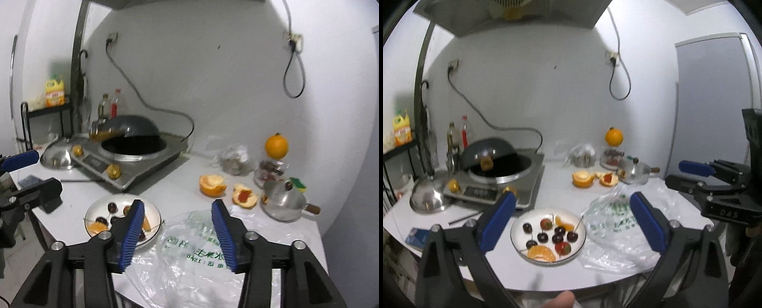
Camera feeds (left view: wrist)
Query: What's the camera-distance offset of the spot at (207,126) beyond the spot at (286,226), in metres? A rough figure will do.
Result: 0.36 meters
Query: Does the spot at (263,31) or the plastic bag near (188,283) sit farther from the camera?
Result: the spot at (263,31)
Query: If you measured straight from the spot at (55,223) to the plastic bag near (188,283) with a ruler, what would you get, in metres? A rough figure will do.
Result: 0.35 meters
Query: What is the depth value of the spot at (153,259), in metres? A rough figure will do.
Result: 0.29 meters
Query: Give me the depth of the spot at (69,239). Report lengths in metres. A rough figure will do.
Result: 0.28 meters
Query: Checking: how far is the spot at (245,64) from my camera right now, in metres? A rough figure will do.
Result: 0.63 meters
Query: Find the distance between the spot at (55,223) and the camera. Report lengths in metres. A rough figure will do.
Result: 0.30 meters
